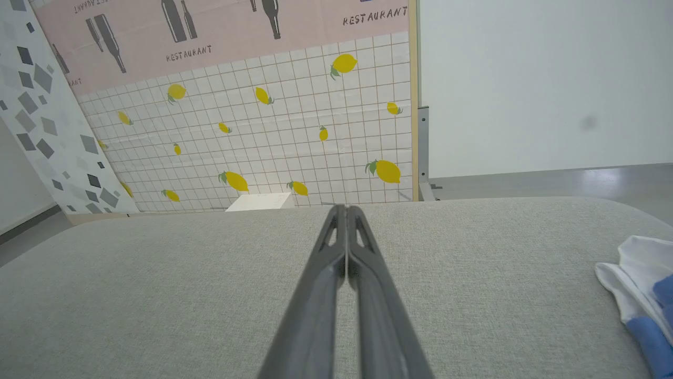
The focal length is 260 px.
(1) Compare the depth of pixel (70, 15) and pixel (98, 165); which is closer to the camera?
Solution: Pixel (70, 15).
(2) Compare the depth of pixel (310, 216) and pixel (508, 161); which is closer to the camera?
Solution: Pixel (310, 216).
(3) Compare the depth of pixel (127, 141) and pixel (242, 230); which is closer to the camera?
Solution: Pixel (242, 230).
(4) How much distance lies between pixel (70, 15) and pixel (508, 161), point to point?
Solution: 1661 mm.
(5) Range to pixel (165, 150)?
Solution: 1030 mm.
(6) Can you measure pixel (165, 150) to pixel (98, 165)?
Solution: 404 mm.
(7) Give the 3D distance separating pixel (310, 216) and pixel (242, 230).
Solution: 108 mm.
